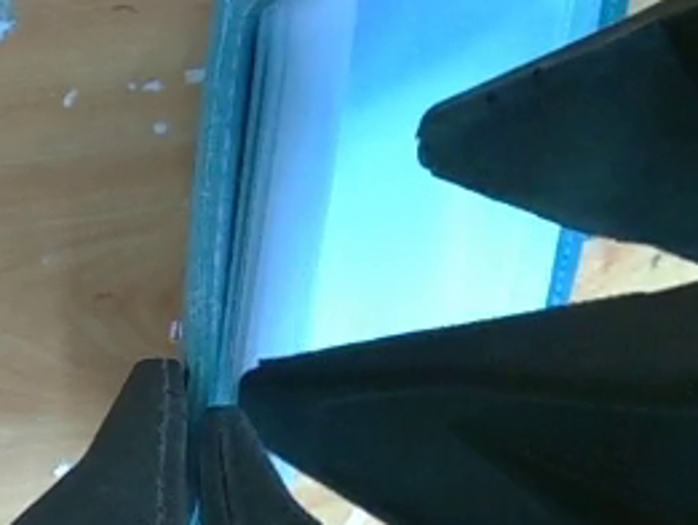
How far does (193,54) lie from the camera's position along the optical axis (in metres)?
0.205

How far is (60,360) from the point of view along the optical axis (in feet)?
0.678

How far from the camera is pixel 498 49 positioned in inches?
9.09

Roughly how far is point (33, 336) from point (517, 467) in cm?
10.3

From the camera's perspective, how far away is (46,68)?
19.1 cm

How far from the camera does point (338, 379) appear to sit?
14.2 centimetres

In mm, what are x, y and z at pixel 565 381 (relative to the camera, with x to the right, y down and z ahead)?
(21, 12, 116)

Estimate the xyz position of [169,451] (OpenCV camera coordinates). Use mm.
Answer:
(-19, 19, 118)

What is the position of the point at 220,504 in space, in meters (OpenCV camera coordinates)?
(-0.012, 0.022, 0.104)

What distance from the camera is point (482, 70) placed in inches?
9.08

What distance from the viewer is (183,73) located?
8.08 inches

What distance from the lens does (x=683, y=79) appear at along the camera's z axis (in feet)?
0.572

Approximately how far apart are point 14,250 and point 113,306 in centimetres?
2.3

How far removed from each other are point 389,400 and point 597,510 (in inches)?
1.02

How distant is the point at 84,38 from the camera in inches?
7.60
